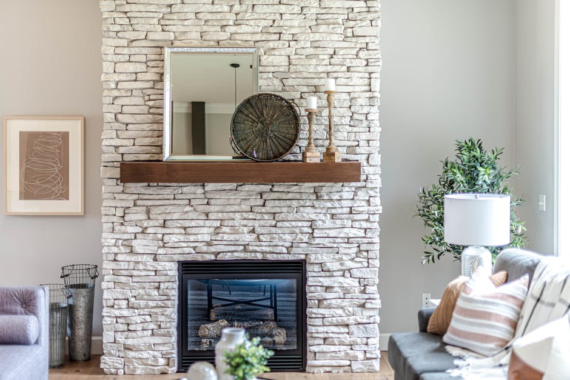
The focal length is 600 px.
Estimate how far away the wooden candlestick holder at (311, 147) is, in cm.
368.2
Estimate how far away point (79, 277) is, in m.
4.227
